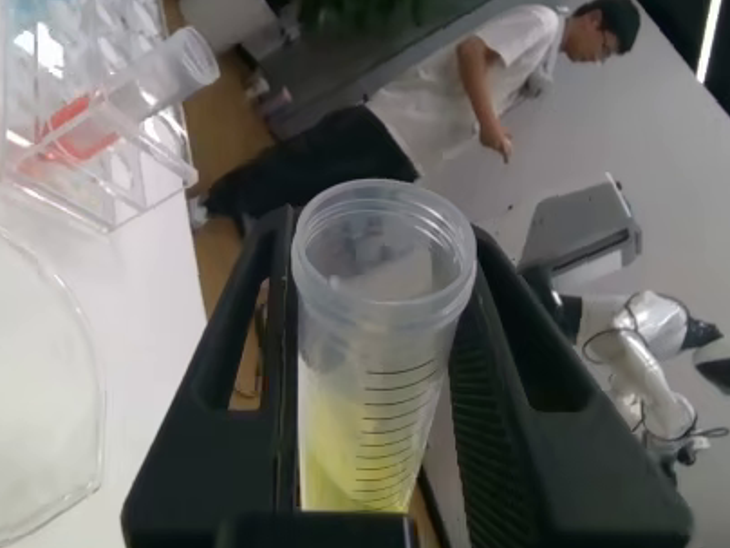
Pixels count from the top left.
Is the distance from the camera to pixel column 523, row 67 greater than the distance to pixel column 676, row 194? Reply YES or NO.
NO

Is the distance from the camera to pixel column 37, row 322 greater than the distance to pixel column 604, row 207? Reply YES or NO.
NO

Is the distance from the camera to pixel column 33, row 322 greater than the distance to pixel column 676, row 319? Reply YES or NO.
NO

